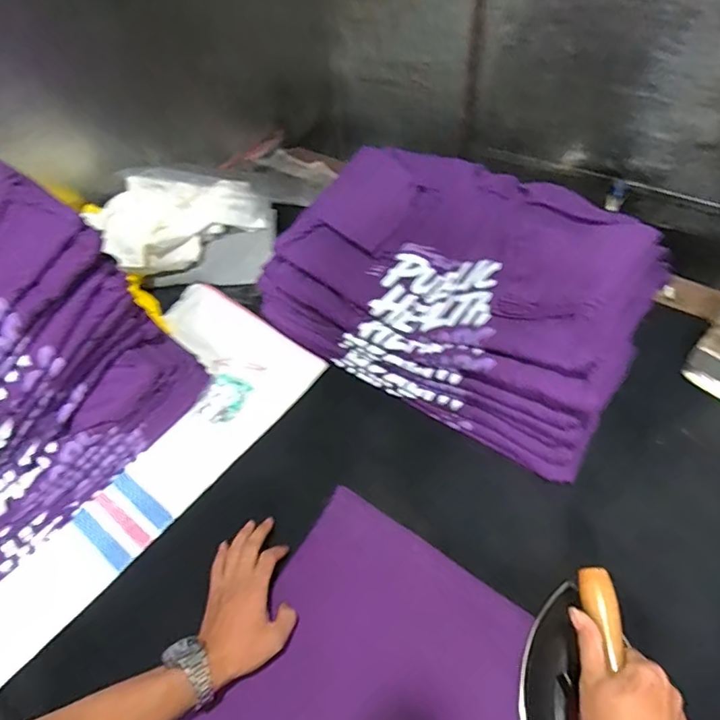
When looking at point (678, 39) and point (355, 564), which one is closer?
point (355, 564)

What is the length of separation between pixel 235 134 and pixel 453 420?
0.937 metres

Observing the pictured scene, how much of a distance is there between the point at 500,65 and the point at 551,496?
3.202ft

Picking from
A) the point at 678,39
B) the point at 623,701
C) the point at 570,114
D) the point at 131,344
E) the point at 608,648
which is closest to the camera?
the point at 623,701

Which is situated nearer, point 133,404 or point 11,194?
point 11,194

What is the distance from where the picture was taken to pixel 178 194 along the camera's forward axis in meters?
0.855

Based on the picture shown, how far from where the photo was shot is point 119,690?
1.604 feet

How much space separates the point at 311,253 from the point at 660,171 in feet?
2.913

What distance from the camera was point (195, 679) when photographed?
51.3cm

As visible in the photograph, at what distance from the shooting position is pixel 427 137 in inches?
53.03

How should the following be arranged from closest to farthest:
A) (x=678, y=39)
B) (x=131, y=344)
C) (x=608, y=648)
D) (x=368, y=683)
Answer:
(x=608, y=648)
(x=368, y=683)
(x=131, y=344)
(x=678, y=39)

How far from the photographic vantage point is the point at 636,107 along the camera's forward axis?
108.6 cm

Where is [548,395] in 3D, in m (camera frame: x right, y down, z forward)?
(0.236, 0.044, 0.640)

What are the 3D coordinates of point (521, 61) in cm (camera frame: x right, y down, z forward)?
(35.6, -65.9, 112.4)

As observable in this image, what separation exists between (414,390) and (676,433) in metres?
0.360

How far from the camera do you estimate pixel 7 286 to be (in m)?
0.559

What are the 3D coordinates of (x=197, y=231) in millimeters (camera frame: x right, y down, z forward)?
(-281, -221, 880)

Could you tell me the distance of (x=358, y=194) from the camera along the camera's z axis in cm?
81.6

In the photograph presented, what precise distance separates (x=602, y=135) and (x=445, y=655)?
111.9 cm

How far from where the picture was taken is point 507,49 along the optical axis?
112.5cm

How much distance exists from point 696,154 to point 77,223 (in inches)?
47.37

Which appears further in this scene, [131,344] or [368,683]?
[131,344]

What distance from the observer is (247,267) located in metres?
0.971
